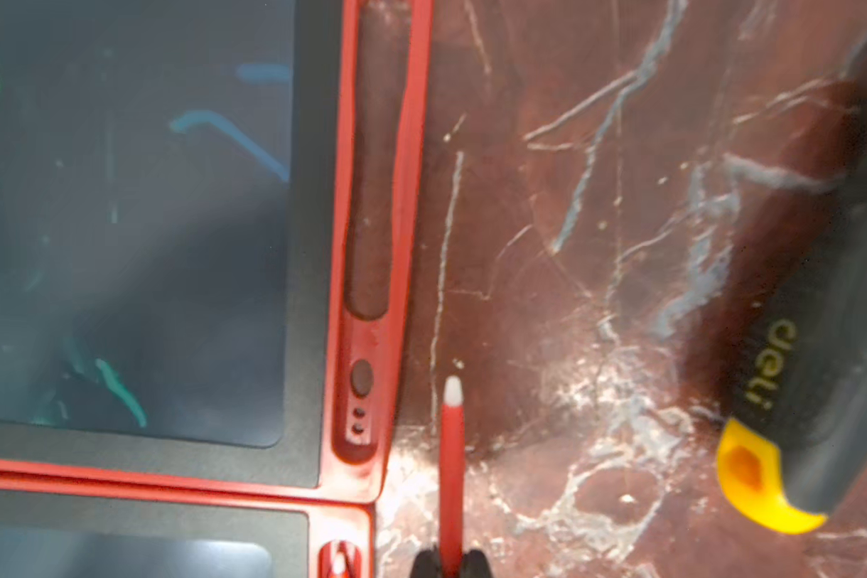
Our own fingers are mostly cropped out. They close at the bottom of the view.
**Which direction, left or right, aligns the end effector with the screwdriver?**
Right, I think.

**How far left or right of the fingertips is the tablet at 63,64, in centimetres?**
Looks like 7.4 cm to the left.

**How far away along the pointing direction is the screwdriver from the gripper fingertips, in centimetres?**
About 1.2 cm along the axis.

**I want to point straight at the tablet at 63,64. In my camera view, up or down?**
Move the hand up.

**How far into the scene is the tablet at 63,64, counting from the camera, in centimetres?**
The depth is 9.1 cm.

